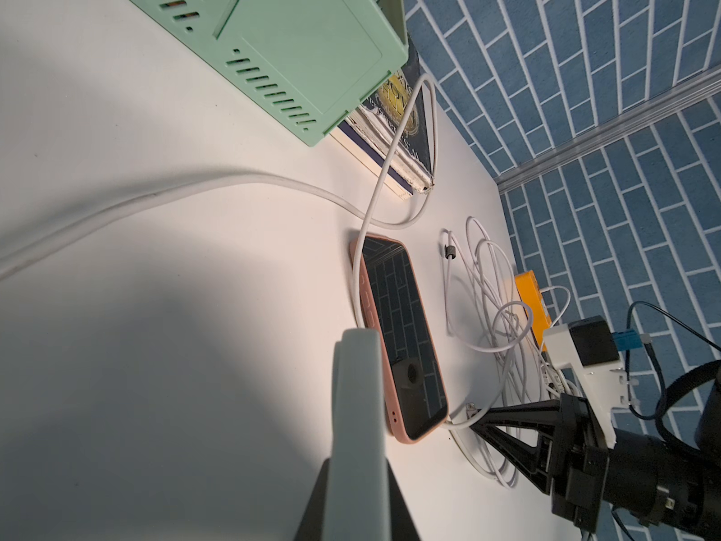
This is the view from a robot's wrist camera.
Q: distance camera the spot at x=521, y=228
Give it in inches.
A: Approximately 30.3 in
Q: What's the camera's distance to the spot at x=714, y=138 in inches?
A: Approximately 22.9 in
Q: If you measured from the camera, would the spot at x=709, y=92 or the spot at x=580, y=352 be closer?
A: The spot at x=580, y=352
